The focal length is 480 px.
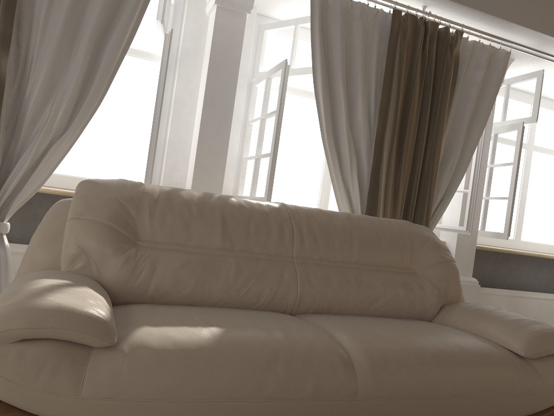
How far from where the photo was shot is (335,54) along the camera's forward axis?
9.60ft

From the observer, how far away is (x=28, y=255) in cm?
176

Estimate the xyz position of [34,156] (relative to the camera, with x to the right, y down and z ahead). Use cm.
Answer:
(-120, -26, 237)

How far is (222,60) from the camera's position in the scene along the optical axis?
9.97 feet

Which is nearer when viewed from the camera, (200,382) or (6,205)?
(200,382)

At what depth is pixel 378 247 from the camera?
87.1 inches

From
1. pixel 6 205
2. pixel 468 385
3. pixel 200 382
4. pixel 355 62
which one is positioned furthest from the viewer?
pixel 355 62

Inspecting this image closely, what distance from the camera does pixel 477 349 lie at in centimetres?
173

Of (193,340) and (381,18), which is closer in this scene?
(193,340)

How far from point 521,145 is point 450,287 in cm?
198

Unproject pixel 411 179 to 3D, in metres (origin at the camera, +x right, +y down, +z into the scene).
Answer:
(0.87, -0.19, 3.11)

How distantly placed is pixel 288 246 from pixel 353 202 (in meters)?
1.10

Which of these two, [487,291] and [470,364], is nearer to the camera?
[470,364]

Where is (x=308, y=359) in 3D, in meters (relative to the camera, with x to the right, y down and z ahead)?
(0.09, 0.45, 1.43)

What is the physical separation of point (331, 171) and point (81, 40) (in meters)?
1.56

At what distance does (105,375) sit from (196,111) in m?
2.42

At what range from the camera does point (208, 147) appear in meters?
3.03

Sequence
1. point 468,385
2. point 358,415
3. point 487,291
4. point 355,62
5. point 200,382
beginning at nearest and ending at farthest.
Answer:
1. point 200,382
2. point 358,415
3. point 468,385
4. point 355,62
5. point 487,291

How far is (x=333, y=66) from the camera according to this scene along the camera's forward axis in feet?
9.66

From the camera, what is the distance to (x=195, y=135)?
10.2 ft

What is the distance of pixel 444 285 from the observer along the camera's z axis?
2224 mm

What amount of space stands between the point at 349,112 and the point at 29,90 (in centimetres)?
180

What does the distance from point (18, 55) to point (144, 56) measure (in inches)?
42.4
